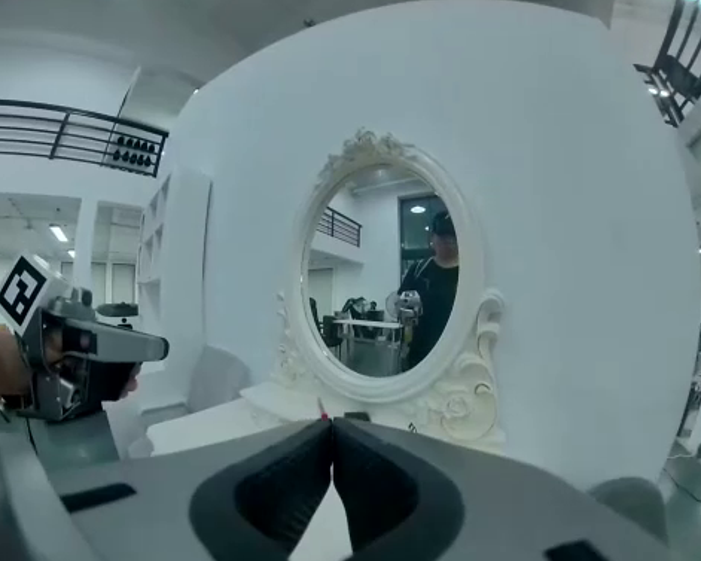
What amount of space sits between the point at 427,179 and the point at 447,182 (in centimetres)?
4.8

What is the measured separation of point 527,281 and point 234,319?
1045 millimetres

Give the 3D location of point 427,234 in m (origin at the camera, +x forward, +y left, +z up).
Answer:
(0.510, -0.178, 0.108)

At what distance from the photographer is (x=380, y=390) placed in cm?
50.1

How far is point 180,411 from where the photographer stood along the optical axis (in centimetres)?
90.3

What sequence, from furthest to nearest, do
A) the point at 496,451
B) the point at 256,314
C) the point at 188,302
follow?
the point at 188,302
the point at 256,314
the point at 496,451

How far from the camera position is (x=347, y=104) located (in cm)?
63.7

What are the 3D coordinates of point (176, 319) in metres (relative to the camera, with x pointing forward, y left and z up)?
(1.003, 0.944, -0.188)

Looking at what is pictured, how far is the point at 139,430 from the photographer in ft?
2.271

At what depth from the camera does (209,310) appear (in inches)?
43.25

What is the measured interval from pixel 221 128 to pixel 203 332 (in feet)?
4.372

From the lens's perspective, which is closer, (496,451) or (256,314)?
(496,451)

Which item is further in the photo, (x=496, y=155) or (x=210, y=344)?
(x=210, y=344)

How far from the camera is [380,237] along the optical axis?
22.91 inches

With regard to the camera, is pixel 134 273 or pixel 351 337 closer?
pixel 351 337

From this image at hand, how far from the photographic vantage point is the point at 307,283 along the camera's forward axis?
70.0 cm

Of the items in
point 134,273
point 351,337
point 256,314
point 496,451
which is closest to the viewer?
point 496,451

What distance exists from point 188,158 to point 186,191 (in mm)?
919

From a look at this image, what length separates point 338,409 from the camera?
0.545 metres

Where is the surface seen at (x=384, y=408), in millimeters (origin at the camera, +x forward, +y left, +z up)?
(491, -88, -310)

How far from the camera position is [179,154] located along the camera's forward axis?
1862 millimetres

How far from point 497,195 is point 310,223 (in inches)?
19.73

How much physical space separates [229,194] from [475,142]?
1.076 metres
